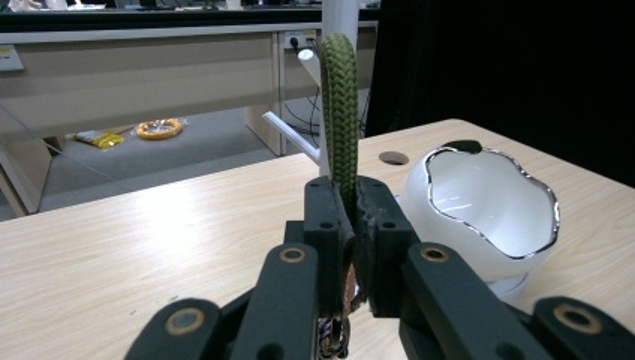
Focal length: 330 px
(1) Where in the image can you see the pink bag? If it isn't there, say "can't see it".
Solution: can't see it
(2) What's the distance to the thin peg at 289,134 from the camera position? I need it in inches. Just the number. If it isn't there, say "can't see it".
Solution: 9.0
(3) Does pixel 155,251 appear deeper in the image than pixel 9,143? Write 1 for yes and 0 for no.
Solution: 0
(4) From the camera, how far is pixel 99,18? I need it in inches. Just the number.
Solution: 46.0
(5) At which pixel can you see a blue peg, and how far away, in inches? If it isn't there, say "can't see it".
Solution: can't see it
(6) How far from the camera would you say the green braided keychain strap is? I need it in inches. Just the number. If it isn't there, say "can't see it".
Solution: 3.8
